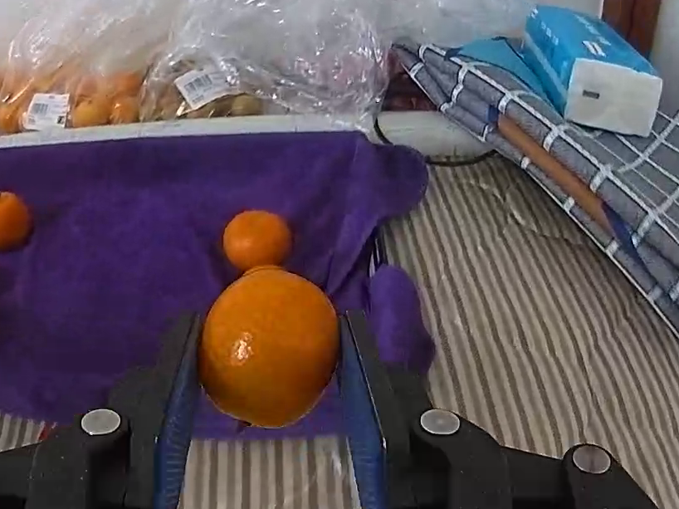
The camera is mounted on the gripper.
(1) Tell me whether the towel at (124, 250) has to head closer to the camera or farther from the camera to reach the orange at (271, 328). Answer in JSON.
Solution: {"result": "closer"}
(2) Please say whether the orange at (271, 328) appears left or right of the towel at (124, 250) in the photo. Answer in JSON.
Solution: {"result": "right"}
(3) if the fingers only open to 60 mm, is the orange at (271, 328) narrow enough for them? Answer in JSON.
Solution: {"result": true}
